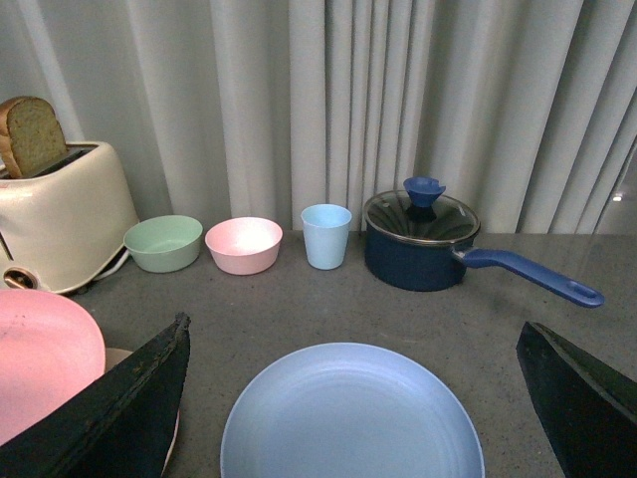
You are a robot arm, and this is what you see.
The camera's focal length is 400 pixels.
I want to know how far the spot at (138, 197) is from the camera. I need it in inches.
27.9 in
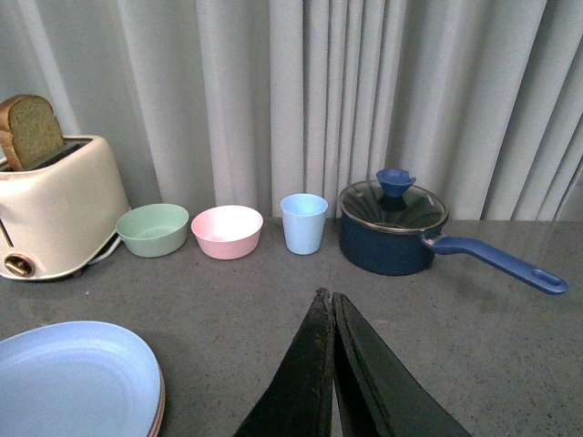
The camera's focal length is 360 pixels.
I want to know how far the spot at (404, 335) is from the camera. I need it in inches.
17.8 in
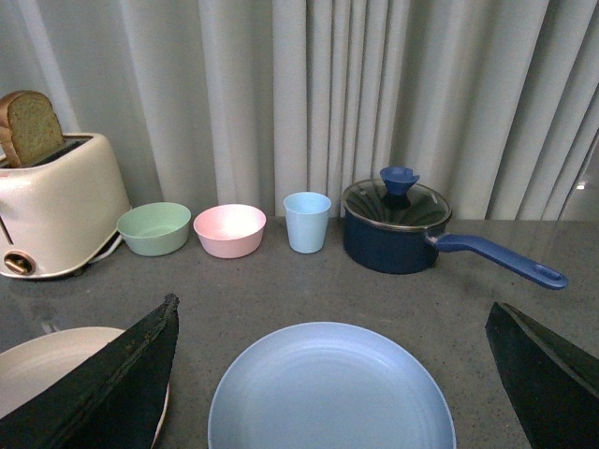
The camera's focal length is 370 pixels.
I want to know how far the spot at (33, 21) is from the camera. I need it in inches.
21.0 in
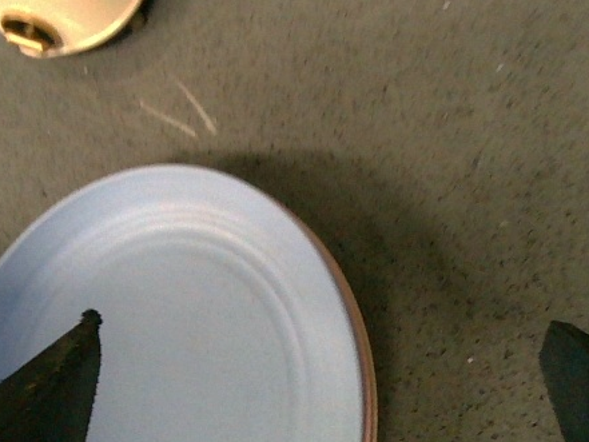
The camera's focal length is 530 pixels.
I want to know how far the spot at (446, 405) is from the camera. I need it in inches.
8.7 in
